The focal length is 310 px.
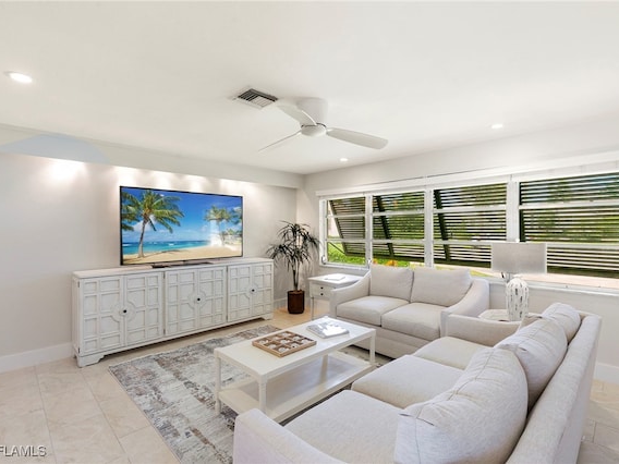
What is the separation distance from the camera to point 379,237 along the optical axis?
493cm

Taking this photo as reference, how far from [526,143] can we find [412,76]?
2029mm

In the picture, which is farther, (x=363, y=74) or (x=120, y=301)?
(x=120, y=301)

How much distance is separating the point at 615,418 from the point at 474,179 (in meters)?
2.50

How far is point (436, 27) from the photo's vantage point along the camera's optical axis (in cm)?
159

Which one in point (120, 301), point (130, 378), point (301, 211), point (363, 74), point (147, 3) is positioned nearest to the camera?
point (147, 3)

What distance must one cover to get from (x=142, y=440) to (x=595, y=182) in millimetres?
4432

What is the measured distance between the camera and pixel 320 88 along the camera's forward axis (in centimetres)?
227

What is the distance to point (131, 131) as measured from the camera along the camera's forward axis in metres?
3.27

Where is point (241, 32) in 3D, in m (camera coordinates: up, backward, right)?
(1.04, -1.64, -0.35)

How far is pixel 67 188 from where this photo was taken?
363 cm

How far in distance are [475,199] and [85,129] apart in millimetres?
4379

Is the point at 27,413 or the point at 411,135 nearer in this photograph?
the point at 27,413

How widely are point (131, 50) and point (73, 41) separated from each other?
0.90ft

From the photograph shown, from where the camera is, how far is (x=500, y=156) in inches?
137

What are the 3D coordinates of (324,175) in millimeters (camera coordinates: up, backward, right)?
(987, -5502, 269)

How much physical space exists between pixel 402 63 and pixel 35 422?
140 inches

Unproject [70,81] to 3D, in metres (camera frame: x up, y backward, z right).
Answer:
(1.03, -2.19, -1.63)

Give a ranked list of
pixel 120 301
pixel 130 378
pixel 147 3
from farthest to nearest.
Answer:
pixel 120 301
pixel 130 378
pixel 147 3

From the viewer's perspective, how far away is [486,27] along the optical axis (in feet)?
5.18

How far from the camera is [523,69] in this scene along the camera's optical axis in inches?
77.7

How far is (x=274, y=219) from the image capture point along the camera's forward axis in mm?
5668

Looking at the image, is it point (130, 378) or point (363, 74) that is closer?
point (363, 74)
